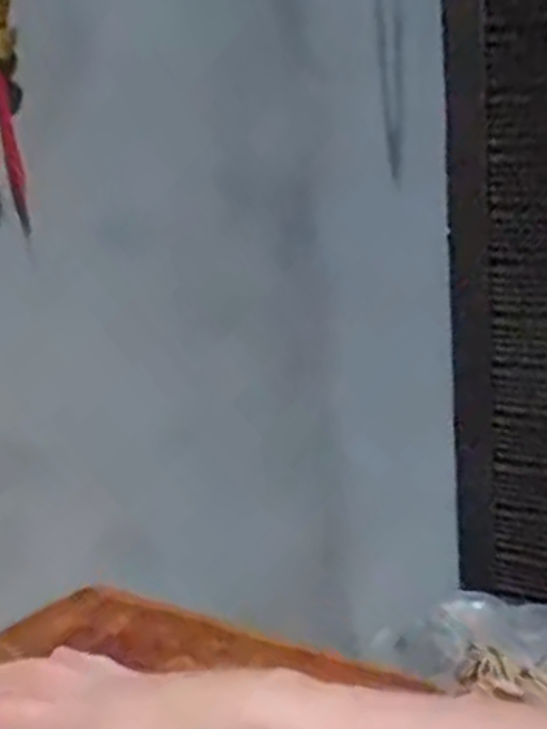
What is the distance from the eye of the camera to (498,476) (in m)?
1.720

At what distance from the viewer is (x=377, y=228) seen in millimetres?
1525

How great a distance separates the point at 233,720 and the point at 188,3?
3.621 feet

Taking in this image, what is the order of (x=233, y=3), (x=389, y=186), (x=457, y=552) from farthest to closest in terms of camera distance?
(x=457, y=552) → (x=389, y=186) → (x=233, y=3)

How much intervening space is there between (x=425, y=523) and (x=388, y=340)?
1.120 feet

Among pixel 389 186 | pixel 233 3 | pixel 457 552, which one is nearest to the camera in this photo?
pixel 233 3

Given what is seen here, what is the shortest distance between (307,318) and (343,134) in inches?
11.18

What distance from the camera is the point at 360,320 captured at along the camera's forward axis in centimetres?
157.2

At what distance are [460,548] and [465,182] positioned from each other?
652mm

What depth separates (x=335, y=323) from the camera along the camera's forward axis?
5.106 ft

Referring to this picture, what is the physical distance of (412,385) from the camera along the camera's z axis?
1.647m

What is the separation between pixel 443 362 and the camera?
5.491ft

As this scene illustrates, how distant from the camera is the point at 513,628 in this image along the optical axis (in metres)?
1.349

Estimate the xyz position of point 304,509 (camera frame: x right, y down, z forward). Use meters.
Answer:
(0.053, 0.246, 1.572)

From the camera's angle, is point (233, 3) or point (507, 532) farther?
point (507, 532)

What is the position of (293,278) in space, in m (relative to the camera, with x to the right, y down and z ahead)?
(0.033, -0.130, 1.500)

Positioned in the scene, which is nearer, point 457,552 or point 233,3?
point 233,3

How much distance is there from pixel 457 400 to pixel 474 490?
174mm

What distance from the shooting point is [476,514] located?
173.4 cm

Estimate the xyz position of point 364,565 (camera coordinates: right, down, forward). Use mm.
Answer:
(157, 343, 1573)

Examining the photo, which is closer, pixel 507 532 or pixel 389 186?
pixel 389 186

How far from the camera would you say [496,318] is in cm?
166.4

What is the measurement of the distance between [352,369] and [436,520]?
33.3cm
